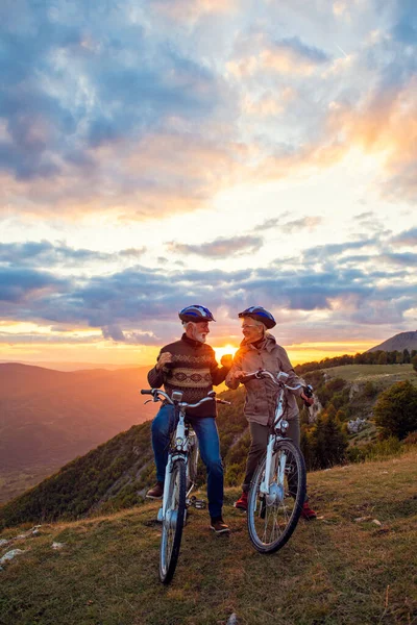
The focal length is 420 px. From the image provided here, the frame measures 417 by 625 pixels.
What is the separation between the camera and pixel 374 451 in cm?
1575

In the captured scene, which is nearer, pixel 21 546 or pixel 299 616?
pixel 299 616

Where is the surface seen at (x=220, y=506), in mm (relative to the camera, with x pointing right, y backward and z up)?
(162, -5676, -2623)

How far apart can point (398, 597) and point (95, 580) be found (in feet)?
10.4

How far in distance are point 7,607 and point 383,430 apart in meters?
22.9

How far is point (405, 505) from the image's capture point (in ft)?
19.7

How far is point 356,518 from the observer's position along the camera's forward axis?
5.77 meters

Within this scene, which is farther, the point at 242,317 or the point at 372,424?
the point at 372,424

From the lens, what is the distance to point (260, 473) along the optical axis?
5332mm

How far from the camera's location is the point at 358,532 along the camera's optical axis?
16.7 feet

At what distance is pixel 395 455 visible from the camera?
456 inches

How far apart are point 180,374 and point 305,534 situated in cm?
256

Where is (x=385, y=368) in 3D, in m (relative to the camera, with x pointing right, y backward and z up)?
(21.96, -52.28, -6.93)

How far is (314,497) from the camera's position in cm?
696

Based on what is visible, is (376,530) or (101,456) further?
(101,456)

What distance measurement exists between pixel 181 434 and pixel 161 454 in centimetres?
88

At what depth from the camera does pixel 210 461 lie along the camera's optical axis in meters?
5.42

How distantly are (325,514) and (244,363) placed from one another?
2.45 m

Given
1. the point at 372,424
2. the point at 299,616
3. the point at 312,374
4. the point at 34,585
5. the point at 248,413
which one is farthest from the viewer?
the point at 312,374

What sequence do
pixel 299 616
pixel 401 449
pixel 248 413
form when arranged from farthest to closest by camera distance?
pixel 401 449 → pixel 248 413 → pixel 299 616

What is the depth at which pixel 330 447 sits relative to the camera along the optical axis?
774 inches

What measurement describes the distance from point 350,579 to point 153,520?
3547 millimetres

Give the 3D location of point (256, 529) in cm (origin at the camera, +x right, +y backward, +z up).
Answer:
(62, -536, -277)
